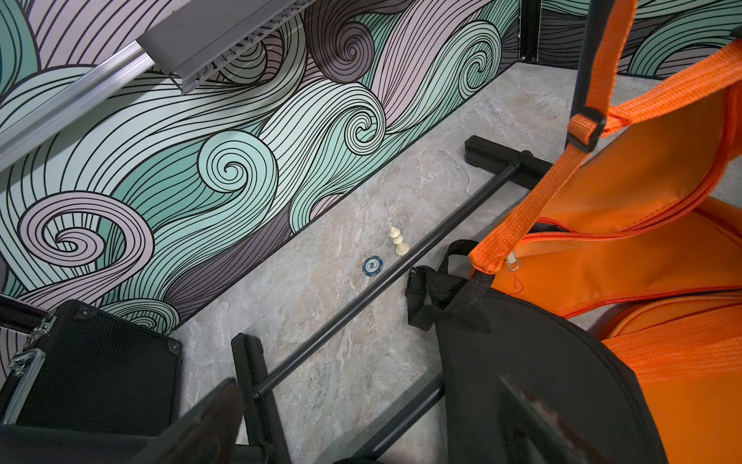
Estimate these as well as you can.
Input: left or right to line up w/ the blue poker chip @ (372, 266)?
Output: Right.
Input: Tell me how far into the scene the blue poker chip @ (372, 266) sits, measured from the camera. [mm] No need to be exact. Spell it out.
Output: Four hundred eighty-three millimetres.
